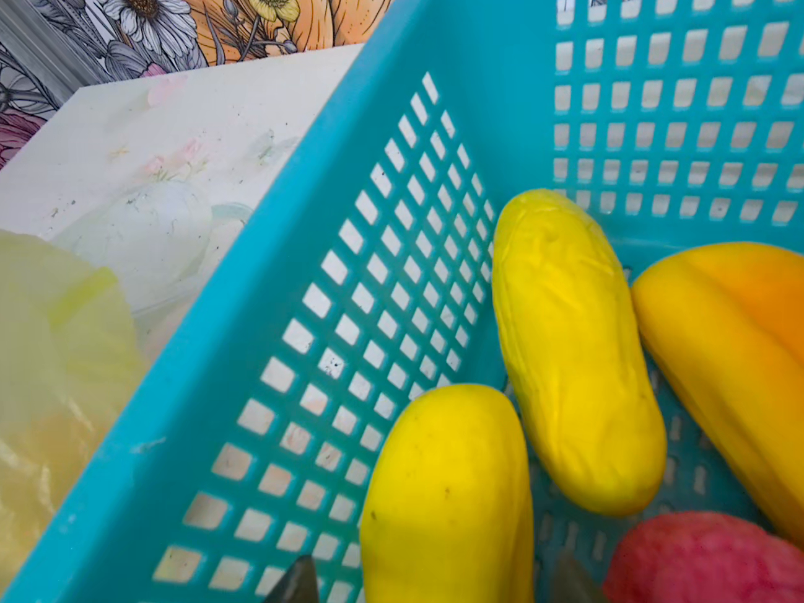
Is the teal basket at (301, 305) to the gripper's left or to its right? Use a full sentence.
Answer: In this image, the teal basket at (301, 305) sits on the gripper's left.
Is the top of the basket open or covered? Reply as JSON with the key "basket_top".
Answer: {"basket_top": "open"}
For alignment with the point at (448, 525), how should the TCP move across and up or down in its own frame? Use a full sentence.
Answer: Centering the claw on the point at (448, 525) means moving it 5 mm to the right and 3 mm up.
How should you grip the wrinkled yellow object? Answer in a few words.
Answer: Gently, around its middle
Up or down, going by the wrist camera, to point the end effector at the teal basket at (301, 305)? Use a full sentence.
Answer: As shown by the wrist cam, the gripper reaches the teal basket at (301, 305) in aim by moving up.
The pink-red fruit at (752, 602) sideways from the fingers: how far? Use a full sentence.
Answer: The lateral shift required before the jaws line up with the pink-red fruit at (752, 602) is 61 mm to the right.
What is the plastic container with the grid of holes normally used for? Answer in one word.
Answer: Storage
